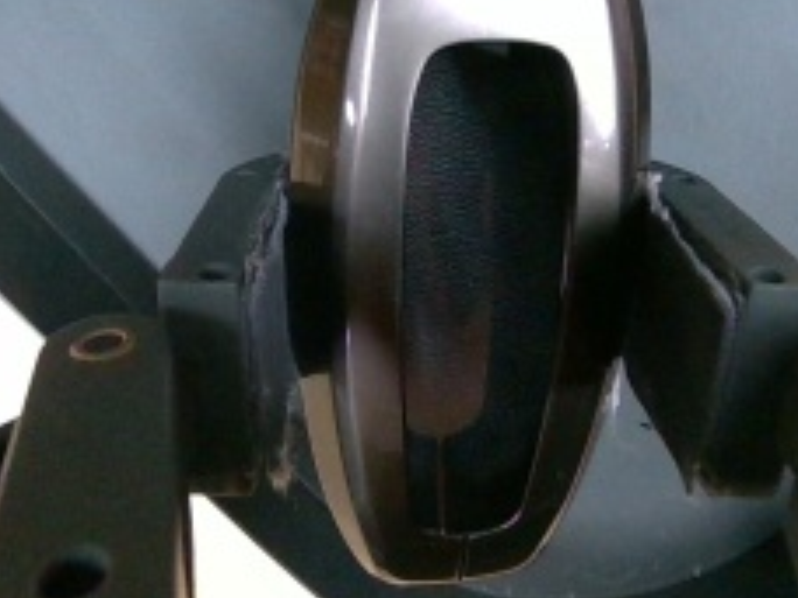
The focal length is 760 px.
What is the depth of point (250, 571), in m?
0.154
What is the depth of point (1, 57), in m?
0.131
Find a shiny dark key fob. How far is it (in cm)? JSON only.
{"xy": [470, 120], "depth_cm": 8.3}
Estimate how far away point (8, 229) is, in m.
0.123
